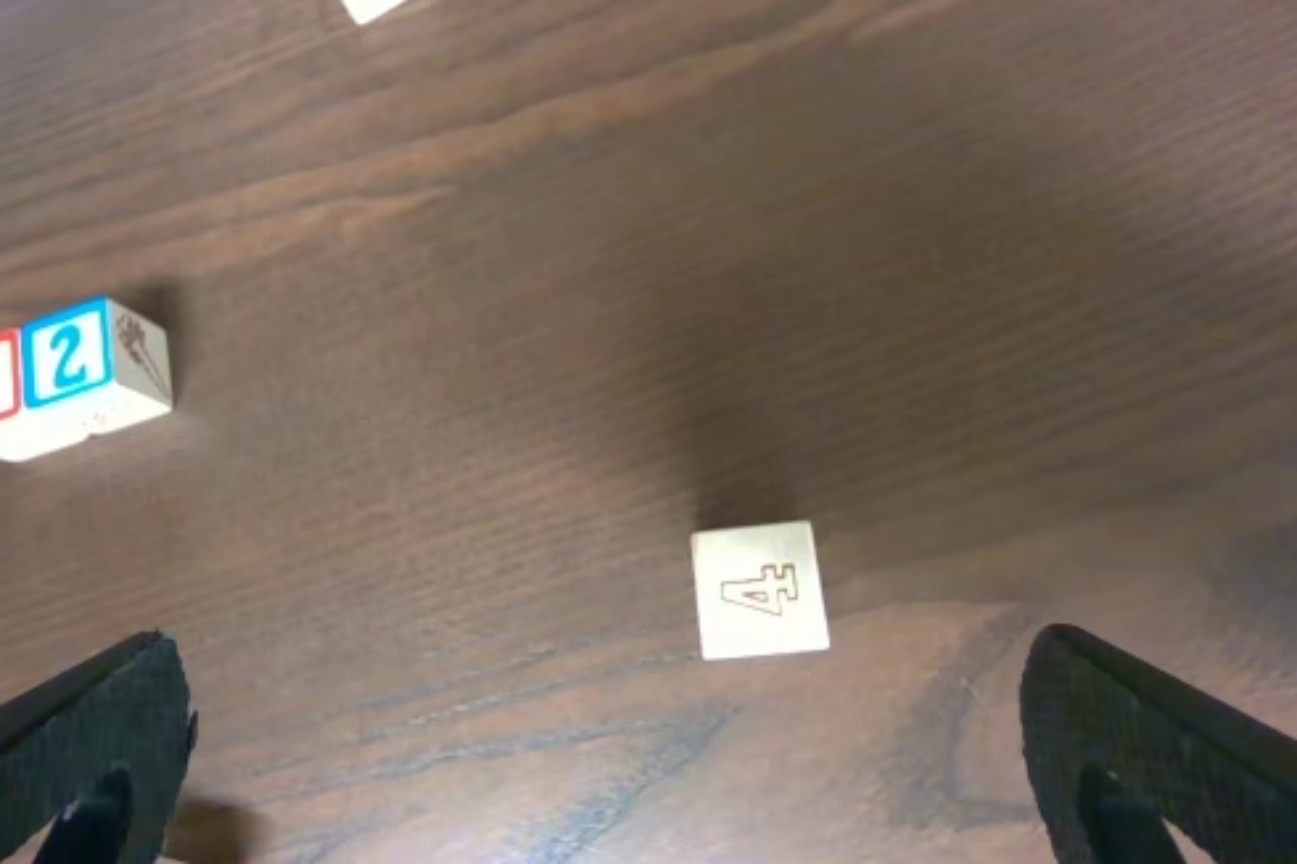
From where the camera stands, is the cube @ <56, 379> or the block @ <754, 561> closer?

The block.

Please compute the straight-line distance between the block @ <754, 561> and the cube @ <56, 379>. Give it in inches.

8.2 in.

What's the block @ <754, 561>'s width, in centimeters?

2.9 cm.

